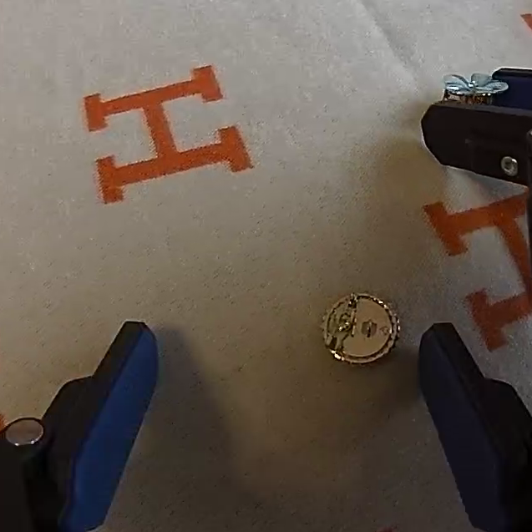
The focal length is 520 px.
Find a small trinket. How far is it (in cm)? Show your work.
Location: (361, 328)
Edge pixels: (322, 328), (398, 328)
Size in the image = 398 - 322 = 76 px
Physical size ~ 1.9 cm
Distance from the camera = focal length * physical size / size in the image = 520 * 1.9 / 76 = 13.0 cm
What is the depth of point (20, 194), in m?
0.145
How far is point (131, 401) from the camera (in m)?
0.099
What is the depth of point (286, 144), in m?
0.153
